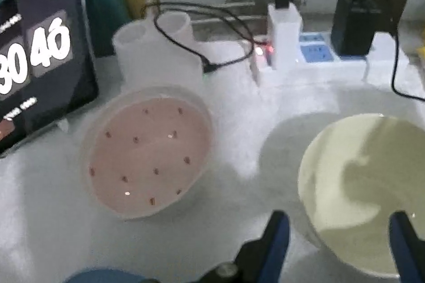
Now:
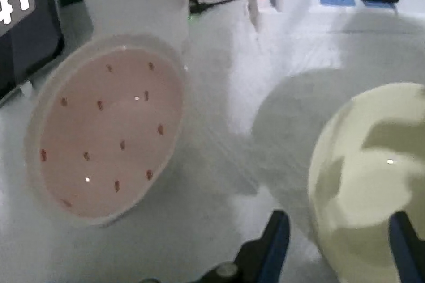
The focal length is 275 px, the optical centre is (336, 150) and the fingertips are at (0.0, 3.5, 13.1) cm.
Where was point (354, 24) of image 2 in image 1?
[333, 76]
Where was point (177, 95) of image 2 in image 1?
[202, 133]
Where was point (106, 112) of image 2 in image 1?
[141, 146]
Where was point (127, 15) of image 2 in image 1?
[154, 71]
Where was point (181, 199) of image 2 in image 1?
[205, 210]
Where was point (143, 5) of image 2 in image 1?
[167, 64]
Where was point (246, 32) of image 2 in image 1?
[250, 87]
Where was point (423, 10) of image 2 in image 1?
[389, 58]
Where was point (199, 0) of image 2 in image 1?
[210, 61]
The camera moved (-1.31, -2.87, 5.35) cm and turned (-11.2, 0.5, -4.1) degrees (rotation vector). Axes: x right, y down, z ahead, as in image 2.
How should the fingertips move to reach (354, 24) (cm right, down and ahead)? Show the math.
Same point in image 1: (333, 76)
Lens distortion: too large to triangulate
Depth ~ 22.8 cm
Right of the camera ~ 1.5 cm
Down from the camera ~ -11.3 cm
Offset = (right, down, depth) - fingertips = (1.5, -11.3, 22.8) - (0.0, 3.5, 13.1) = (1.5, -14.8, 9.7) cm
Would closing now pinch that exact spot? no
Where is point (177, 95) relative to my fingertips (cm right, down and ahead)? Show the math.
Same point in image 1: (202, 133)
Lens distortion: too large to triangulate
Depth ~ 13.7 cm
Right of the camera ~ -9.2 cm
Down from the camera ~ -3.2 cm
Offset = (right, down, depth) - fingertips = (-9.2, -3.2, 13.7) - (0.0, 3.5, 13.1) = (-9.2, -6.7, 0.6) cm
Would closing now pinch that exact spot? no
